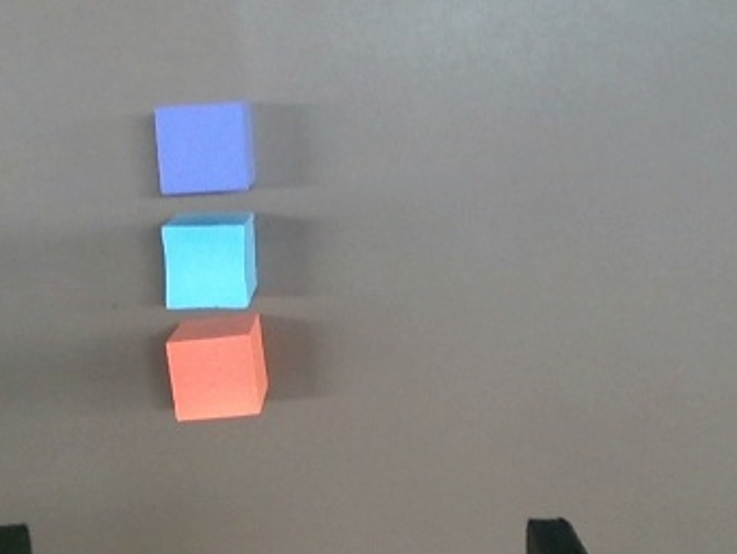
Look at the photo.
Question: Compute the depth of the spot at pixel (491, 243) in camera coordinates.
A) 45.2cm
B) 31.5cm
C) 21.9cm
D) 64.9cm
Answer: D) 64.9cm

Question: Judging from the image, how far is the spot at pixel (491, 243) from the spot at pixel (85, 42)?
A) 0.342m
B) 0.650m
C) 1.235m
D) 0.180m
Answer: A) 0.342m

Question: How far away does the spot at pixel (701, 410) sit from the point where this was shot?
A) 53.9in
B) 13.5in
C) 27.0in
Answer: C) 27.0in

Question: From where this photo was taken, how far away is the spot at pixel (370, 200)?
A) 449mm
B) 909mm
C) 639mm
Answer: C) 639mm

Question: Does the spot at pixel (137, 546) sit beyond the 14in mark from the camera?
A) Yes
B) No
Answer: A) Yes

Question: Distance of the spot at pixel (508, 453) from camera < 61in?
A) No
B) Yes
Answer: B) Yes

